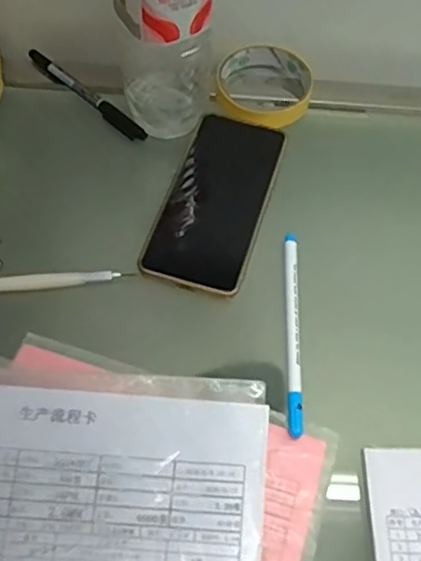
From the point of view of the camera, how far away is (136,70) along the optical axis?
0.531 m

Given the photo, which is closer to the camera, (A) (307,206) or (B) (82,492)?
(B) (82,492)

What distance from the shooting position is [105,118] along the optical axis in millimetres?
535

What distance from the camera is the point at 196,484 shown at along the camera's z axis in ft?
1.030

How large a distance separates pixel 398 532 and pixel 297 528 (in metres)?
0.059

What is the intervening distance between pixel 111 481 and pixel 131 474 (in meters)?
0.010

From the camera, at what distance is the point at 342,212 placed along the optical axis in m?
0.633

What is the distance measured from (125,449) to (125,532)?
3.8 cm

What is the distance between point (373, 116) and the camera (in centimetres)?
56.5

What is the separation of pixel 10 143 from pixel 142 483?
1.102ft

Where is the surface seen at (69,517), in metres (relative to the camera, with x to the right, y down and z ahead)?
(-0.067, 0.113, 0.308)

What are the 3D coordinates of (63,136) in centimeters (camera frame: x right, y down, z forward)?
(-12.5, -12.4, 53.7)

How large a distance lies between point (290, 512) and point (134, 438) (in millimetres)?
121

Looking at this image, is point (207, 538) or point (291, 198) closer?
point (207, 538)

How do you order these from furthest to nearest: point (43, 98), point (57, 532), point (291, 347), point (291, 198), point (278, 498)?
1. point (291, 198)
2. point (43, 98)
3. point (291, 347)
4. point (278, 498)
5. point (57, 532)

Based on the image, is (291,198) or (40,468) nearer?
(40,468)

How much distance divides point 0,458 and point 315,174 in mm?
401

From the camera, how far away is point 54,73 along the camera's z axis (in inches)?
21.64

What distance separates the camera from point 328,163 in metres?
0.595

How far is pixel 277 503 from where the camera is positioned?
0.382 meters

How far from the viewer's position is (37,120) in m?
0.532

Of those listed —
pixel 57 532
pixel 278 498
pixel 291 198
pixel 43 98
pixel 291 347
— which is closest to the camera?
pixel 57 532

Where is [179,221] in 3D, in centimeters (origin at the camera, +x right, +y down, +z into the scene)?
(-3.0, -5.9, 61.8)
